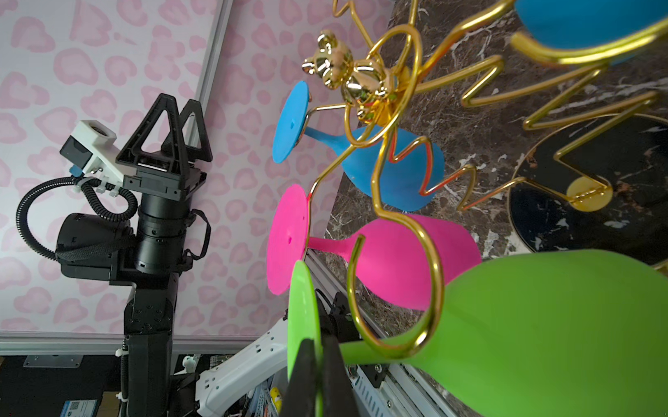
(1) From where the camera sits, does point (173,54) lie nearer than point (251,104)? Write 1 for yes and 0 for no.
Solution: 1
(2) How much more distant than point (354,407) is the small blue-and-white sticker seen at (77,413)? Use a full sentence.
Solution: Relative to point (354,407), the small blue-and-white sticker seen at (77,413) is further back by 0.593 metres.
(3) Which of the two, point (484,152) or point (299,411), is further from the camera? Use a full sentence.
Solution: Between point (299,411) and point (484,152), the one that lies farther from the camera is point (484,152).
